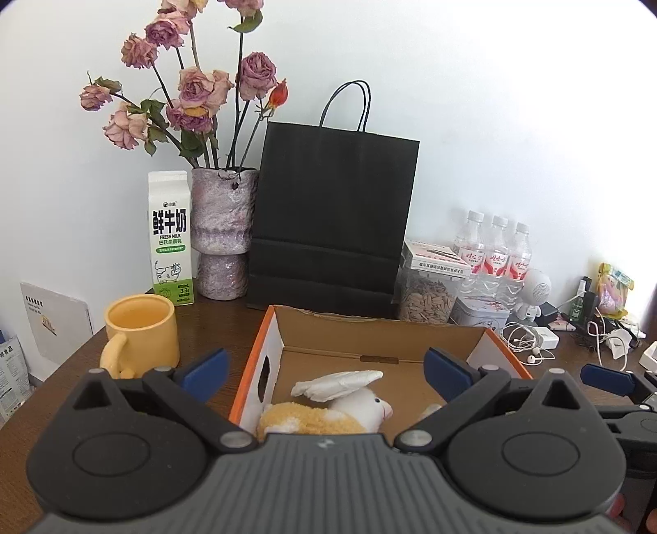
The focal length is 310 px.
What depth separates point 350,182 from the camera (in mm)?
480

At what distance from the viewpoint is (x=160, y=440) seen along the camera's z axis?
5.3 cm

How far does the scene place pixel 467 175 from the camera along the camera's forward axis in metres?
0.564

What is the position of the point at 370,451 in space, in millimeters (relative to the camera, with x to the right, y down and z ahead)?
(9, 36, 55)

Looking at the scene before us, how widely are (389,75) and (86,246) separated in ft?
2.807

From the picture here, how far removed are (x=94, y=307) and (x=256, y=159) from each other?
65.2 centimetres

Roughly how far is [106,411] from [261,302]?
0.496 m

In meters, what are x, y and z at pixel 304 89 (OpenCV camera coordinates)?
(-0.043, -0.363, 0.523)

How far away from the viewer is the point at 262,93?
0.382m

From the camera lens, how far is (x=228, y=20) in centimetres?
46.5

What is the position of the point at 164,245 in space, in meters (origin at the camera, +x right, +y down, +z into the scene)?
(-0.270, -0.050, 0.458)

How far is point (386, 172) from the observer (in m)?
0.466

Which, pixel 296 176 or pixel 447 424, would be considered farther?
pixel 296 176

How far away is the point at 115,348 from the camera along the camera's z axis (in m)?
0.268

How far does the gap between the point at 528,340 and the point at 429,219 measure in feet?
1.084

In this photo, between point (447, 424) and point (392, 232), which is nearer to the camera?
point (447, 424)

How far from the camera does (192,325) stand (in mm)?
460

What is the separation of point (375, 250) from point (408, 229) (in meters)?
0.142

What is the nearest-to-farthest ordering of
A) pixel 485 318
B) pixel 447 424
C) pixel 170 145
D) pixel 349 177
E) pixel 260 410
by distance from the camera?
pixel 447 424
pixel 260 410
pixel 349 177
pixel 485 318
pixel 170 145

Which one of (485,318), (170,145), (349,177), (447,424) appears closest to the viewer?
(447,424)

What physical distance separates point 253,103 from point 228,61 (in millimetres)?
122

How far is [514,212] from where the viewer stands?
58.1 cm

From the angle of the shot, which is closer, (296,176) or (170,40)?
(170,40)
